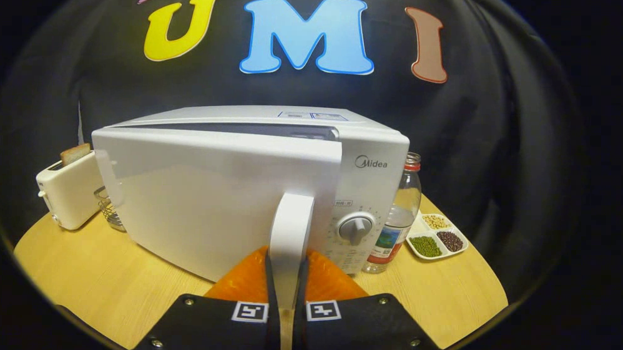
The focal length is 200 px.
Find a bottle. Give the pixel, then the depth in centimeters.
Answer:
(400, 216), 22.1 centimeters

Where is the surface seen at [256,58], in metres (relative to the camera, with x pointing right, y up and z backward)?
(-0.132, 0.340, -0.428)

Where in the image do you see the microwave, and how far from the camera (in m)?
(256, 185), 0.119 m

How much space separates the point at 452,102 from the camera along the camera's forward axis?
0.452m

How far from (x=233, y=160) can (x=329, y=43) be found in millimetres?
477

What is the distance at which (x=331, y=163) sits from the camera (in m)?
0.111

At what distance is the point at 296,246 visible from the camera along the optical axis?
106 mm

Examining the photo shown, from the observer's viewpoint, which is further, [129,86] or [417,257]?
[129,86]

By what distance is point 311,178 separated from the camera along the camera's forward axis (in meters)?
0.115

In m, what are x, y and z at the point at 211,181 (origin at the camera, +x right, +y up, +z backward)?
(-0.065, -0.006, -0.123)

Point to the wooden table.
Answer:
[94, 285]

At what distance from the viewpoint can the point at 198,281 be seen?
0.216 m

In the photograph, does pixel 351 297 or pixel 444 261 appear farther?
pixel 444 261

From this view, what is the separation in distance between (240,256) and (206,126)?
0.135 m

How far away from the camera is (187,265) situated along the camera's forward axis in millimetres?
201

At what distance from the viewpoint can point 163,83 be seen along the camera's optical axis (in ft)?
1.415

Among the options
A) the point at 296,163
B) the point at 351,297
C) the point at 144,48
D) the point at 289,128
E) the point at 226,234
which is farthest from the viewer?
the point at 144,48

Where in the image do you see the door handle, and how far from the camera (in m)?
(291, 229), 0.107 m

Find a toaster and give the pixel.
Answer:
(68, 188)

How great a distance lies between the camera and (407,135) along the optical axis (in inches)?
19.83

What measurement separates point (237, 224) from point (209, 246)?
5.7 cm

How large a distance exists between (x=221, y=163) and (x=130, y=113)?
0.679 meters
